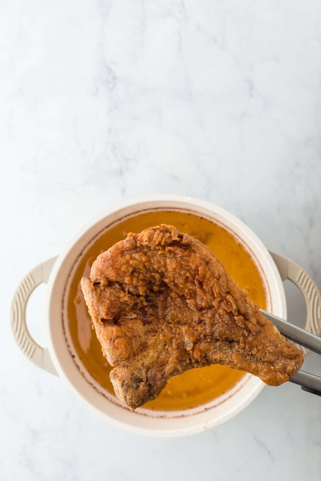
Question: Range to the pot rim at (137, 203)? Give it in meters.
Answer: 0.636 meters

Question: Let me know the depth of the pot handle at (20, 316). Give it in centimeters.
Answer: 66.3 centimeters

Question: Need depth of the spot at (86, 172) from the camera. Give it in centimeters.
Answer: 72.4 centimeters

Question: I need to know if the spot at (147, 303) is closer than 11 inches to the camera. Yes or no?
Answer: No

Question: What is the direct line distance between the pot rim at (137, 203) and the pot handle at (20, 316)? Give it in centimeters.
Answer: 16.8 centimeters

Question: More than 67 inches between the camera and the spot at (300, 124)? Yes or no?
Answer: No

